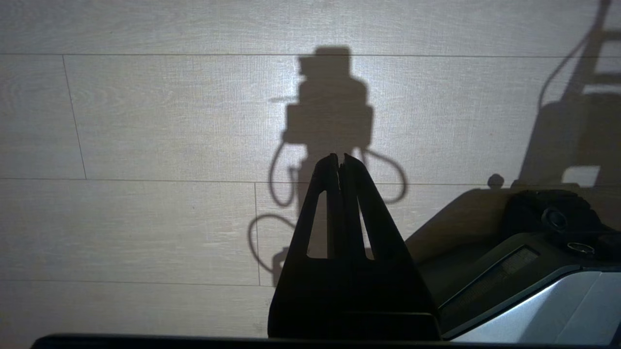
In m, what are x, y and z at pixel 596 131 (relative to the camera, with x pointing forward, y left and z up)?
(0.483, -0.440, 0.074)

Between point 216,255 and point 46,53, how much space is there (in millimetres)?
411

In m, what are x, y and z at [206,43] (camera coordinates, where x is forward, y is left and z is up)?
(0.464, 0.155, 0.201)

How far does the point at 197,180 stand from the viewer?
52.2 cm

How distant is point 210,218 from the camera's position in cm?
54.1

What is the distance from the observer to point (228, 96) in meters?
0.484

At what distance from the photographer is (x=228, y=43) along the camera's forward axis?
46.4 cm

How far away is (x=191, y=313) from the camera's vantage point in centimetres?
59.7

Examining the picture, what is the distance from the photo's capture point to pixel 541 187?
50.9cm

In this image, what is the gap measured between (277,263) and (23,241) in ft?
1.526

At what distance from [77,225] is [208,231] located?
0.238m

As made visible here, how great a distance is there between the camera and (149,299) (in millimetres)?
593

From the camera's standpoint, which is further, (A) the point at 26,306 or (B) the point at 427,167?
(A) the point at 26,306

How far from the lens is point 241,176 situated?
51.8 cm

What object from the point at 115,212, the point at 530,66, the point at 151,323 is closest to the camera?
the point at 530,66

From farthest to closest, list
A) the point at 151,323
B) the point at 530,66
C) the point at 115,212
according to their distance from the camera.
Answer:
the point at 151,323, the point at 115,212, the point at 530,66

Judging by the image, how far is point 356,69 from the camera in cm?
47.0

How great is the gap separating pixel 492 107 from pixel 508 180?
12.3 centimetres

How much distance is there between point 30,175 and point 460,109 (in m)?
0.714

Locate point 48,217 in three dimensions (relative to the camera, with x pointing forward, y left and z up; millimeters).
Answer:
(554, 464, -69)

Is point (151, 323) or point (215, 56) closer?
point (215, 56)

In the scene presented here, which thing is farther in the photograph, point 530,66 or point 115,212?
point 115,212

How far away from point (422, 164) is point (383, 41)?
196 millimetres
